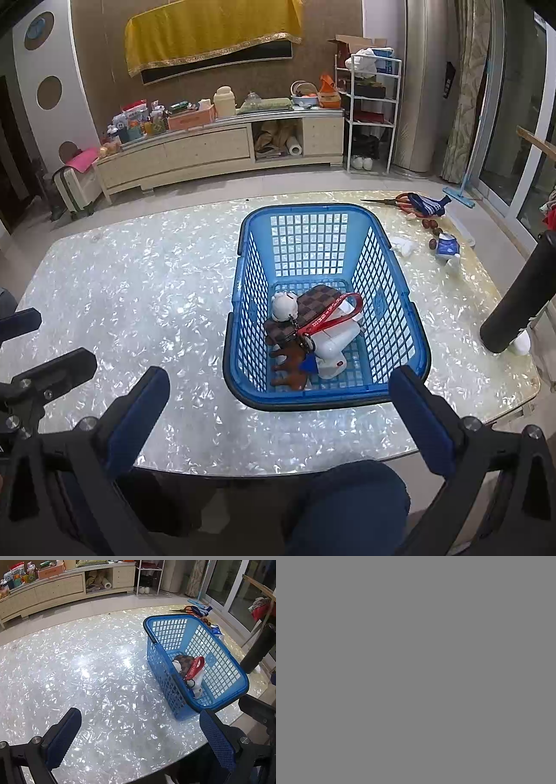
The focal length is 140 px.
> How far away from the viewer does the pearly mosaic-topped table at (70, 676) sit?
around 38.8 cm
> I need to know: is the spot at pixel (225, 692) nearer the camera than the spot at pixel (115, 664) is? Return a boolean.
true
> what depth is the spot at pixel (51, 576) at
around 101.8 cm
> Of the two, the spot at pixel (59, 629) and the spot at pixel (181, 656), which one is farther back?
the spot at pixel (59, 629)
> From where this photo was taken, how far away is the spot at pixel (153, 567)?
around 143.5 cm
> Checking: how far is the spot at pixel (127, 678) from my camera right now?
around 40.4 cm
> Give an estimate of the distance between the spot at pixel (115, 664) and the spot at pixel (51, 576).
around 137.4 cm
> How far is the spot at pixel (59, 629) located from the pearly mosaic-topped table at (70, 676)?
around 25.2 cm
